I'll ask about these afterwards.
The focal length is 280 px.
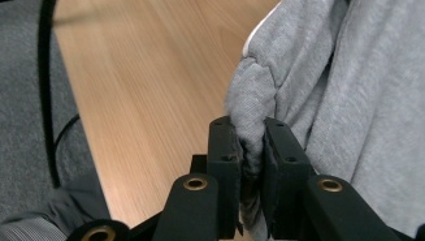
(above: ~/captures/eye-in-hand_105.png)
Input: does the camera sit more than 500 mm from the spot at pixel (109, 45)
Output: No.
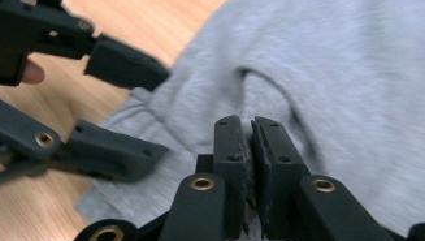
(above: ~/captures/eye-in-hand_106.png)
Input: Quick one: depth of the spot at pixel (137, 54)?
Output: The camera is 153 mm from the spot at pixel (137, 54).
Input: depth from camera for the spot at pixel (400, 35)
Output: About 184 mm from the camera.
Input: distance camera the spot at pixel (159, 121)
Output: That's 150 mm.
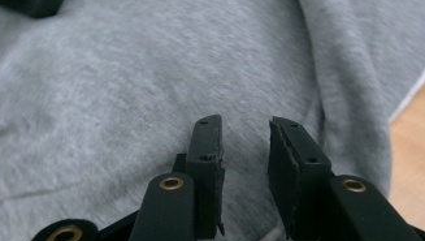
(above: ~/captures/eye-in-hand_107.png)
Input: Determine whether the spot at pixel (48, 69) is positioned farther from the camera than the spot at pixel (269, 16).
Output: No.
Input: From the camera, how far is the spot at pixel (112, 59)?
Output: Roughly 123 mm from the viewpoint.
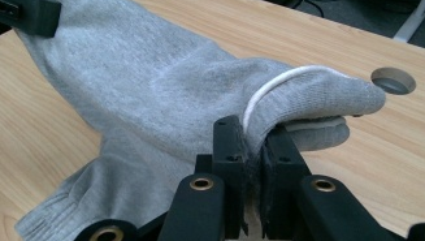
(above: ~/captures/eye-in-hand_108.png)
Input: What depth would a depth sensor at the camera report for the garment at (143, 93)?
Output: Somewhere near 155 mm.
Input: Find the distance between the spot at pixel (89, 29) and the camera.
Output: Somewhere near 173 mm.
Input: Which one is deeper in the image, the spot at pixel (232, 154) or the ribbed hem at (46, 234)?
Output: The ribbed hem at (46, 234), by depth.
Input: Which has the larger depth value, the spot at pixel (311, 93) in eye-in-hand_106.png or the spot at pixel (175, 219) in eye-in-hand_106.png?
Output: The spot at pixel (311, 93) in eye-in-hand_106.png is farther.
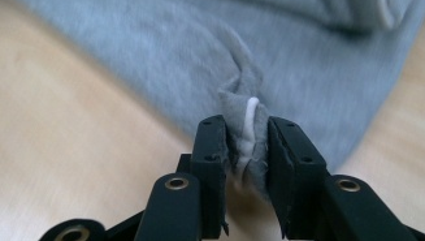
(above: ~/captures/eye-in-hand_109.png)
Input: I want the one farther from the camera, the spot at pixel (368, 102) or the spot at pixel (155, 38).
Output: the spot at pixel (155, 38)
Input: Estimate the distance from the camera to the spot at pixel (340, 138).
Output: It's 113 mm away.
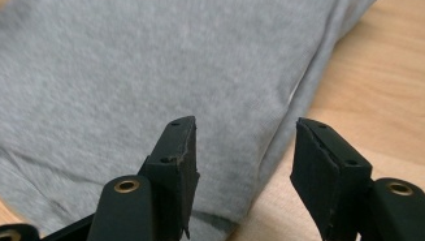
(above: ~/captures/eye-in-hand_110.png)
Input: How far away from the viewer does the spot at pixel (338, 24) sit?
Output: That's 155 mm.
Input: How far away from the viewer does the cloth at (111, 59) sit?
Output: Depth: 168 mm.
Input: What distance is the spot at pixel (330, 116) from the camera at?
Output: 157 mm from the camera.
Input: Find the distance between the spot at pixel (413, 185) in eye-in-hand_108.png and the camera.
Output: Around 242 mm.
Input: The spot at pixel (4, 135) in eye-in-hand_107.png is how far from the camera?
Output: 100 mm, roughly.
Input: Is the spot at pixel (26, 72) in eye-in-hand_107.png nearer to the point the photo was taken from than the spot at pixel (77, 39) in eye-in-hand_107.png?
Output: Yes.
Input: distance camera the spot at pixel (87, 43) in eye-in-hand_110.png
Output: Looks like 176 mm.
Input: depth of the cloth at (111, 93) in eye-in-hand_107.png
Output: Depth: 109 mm.
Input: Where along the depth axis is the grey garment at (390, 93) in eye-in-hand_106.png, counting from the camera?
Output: 162 mm, roughly.
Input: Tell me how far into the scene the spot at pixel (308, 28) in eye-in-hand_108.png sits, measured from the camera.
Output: Looks like 418 mm.
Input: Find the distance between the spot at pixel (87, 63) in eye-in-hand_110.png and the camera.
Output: Roughly 172 mm from the viewpoint.
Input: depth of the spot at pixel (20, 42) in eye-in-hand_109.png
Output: Somewhere near 148 mm.
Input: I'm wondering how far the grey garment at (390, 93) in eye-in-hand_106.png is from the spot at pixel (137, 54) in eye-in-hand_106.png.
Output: Roughly 146 mm in a straight line.
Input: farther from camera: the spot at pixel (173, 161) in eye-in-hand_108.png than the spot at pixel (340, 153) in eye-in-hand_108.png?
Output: No.
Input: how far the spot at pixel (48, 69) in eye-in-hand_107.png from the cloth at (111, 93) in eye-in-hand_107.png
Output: That's roughly 26 mm.
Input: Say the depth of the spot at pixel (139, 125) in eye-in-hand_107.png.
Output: About 105 mm from the camera.
